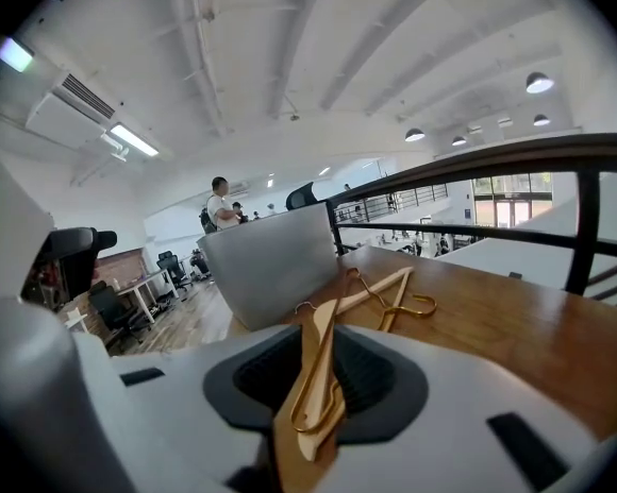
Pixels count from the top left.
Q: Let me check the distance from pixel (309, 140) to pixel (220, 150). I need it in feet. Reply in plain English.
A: Estimated: 7.4 feet.
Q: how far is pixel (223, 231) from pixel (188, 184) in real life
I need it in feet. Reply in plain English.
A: Best guess: 13.9 feet.
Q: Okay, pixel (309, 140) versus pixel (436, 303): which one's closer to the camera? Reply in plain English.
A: Pixel (436, 303).
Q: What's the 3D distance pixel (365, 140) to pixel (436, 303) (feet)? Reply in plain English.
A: I'd say 17.6 feet.
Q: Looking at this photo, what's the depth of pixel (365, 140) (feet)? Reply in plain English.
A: Around 13.7 feet.
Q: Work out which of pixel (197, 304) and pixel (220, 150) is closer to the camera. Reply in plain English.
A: Closer: pixel (197, 304)
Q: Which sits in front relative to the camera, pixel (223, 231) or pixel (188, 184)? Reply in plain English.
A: Pixel (223, 231) is closest.
